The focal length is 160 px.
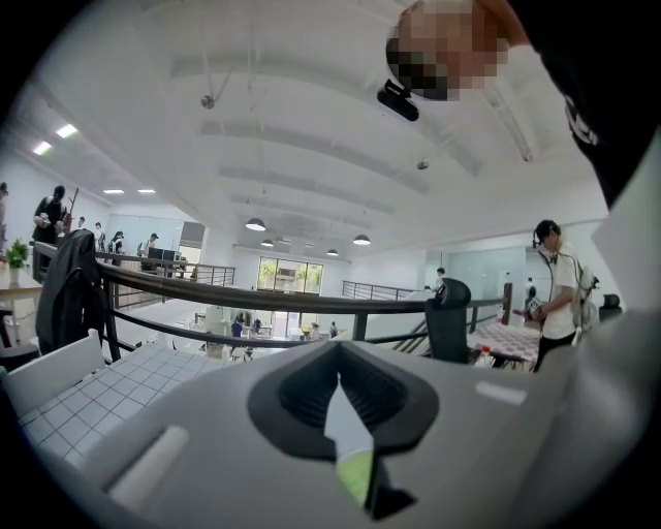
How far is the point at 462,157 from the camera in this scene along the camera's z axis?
2.115 meters

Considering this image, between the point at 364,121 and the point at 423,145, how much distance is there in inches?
46.45

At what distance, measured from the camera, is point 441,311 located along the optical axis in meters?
0.755

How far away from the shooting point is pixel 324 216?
17.733 feet

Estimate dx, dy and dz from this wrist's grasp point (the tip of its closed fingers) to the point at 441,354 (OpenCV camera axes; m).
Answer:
(0.567, 0.428, 0.557)

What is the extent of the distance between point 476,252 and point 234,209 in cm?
858.6

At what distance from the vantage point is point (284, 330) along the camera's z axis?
231.65 inches

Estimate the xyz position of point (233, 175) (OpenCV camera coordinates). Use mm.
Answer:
(-2686, -2426, 3453)

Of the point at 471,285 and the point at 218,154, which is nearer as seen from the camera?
the point at 218,154

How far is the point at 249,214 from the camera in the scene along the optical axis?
5.286 m

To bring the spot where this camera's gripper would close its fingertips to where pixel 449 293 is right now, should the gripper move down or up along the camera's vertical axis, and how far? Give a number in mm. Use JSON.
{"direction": "down", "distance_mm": 109}

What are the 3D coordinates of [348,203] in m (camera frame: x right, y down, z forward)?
(0.466, -1.924, 4.642)

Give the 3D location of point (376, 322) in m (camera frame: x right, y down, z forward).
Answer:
(0.719, 0.976, 2.479)

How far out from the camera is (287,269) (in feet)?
21.141

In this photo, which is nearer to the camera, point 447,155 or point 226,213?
point 447,155

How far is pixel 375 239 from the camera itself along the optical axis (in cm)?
582.3

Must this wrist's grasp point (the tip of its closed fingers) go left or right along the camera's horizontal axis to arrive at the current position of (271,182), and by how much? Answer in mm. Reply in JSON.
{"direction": "left", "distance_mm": 1674}

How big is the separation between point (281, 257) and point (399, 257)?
15.213 ft

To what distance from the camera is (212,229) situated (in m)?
4.387

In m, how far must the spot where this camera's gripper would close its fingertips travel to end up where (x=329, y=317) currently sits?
5.682

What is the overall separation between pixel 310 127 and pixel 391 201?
312.2cm

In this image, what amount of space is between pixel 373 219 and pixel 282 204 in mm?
3266

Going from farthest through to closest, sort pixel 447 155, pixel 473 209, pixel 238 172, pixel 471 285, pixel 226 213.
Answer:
pixel 226 213 → pixel 471 285 → pixel 238 172 → pixel 473 209 → pixel 447 155

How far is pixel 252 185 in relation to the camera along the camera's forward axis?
3.921m

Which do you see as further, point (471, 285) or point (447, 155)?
point (471, 285)

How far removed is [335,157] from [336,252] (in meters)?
4.355

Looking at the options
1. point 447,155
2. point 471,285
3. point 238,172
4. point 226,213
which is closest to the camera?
point 447,155
